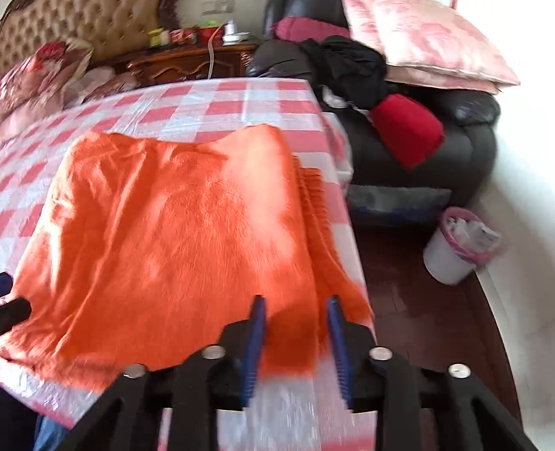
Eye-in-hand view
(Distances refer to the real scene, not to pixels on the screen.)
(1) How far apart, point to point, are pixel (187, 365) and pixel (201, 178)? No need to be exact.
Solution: ~17 centimetres
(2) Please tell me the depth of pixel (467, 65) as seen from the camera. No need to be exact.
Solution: ~54 centimetres
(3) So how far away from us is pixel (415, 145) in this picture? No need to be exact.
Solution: ~61 centimetres
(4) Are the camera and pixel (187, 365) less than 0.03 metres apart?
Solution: No
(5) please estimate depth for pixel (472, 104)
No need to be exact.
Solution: ~65 centimetres
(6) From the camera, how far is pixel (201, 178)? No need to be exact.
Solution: ~21 centimetres
